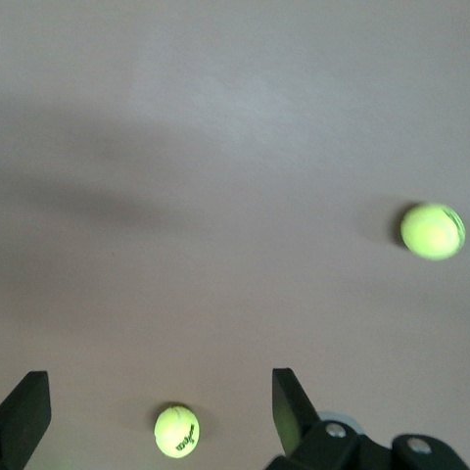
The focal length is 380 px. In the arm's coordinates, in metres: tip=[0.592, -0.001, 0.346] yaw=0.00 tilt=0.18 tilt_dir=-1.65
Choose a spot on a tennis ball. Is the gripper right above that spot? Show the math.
Tennis ball: pixel (433, 229)
Going straight down, the gripper lands at: (178, 205)
Error right in the picture ≈ 0.307 m
Error up in the picture ≈ -0.022 m
Picture right, in the arm's axes = (cos(yaw), sin(yaw)) = (cos(0.00), sin(0.00)) = (1.000, 0.000)
Picture up, in the arm's axes = (-sin(yaw), cos(yaw)) = (0.000, 1.000)
Move = error right · picture right + error up · picture up = 0.307 · (1.000, 0.000) + (-0.022) · (0.000, 1.000) = (0.307, -0.022) m
New position = tip + move = (0.592, -0.001) + (0.307, -0.022) = (0.899, -0.023) m
Distance to move = √(0.307² + (-0.022)²) = 0.308 m
Lined up (within 0.02 m)? 0.308 ≥ 0.02, so no
